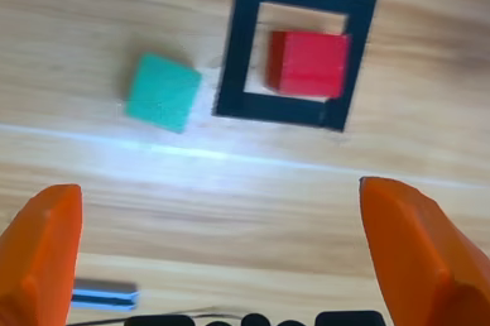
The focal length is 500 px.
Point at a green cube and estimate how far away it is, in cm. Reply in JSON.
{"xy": [163, 92], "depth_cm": 31.2}
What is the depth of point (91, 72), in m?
0.343
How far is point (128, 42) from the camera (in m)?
0.340
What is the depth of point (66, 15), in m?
0.330
